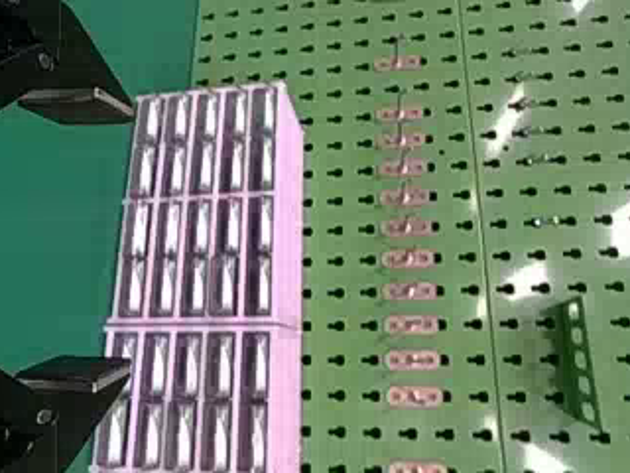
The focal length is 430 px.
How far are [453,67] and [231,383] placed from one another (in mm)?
609

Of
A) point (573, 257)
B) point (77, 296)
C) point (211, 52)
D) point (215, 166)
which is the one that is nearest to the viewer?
point (77, 296)

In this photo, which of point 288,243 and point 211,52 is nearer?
point 288,243

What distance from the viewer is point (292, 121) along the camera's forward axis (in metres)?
0.654

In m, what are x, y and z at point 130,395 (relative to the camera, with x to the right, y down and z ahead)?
(-0.220, 0.189, 0.505)

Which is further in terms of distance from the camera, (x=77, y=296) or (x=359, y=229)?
(x=359, y=229)

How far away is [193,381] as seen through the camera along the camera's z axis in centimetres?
49.5

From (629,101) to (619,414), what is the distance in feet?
1.539

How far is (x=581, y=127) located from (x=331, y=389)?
559mm

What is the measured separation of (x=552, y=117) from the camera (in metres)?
0.669

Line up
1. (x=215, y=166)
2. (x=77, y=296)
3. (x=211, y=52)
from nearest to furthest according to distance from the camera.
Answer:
1. (x=77, y=296)
2. (x=215, y=166)
3. (x=211, y=52)

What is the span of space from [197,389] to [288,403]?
0.406 ft

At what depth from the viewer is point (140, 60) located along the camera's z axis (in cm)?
64.2

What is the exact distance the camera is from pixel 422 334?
0.615 m

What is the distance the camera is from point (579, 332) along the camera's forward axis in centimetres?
55.3

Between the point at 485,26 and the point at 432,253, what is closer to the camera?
the point at 432,253

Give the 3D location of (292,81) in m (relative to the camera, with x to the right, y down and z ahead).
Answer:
(-0.041, -0.278, 0.765)

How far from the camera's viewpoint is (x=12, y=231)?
413mm

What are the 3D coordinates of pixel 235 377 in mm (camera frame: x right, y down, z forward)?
(-92, 162, 488)

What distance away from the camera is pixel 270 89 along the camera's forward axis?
58.1cm

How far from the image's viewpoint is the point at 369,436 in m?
0.606

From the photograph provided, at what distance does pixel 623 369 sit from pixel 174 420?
0.582 metres

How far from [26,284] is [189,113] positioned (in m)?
0.302
